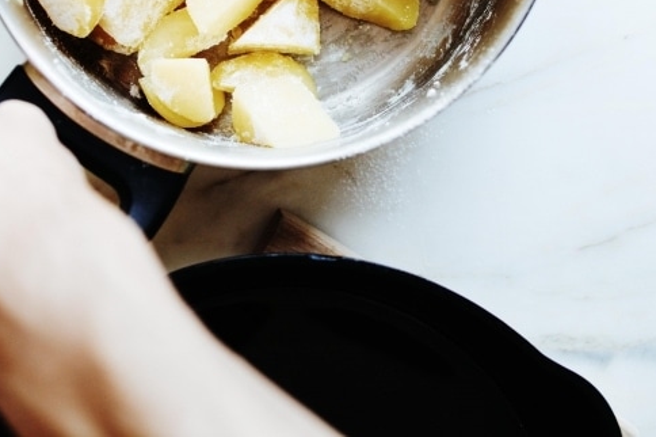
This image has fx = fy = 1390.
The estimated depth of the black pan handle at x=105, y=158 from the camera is 47.6 centimetres.
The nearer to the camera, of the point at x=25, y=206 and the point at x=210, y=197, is the point at x=25, y=206.
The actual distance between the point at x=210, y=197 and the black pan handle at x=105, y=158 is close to 7.4 centimetres.
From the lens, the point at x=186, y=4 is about 51.7 centimetres away.
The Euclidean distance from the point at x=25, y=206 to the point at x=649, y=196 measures 26.6 centimetres.
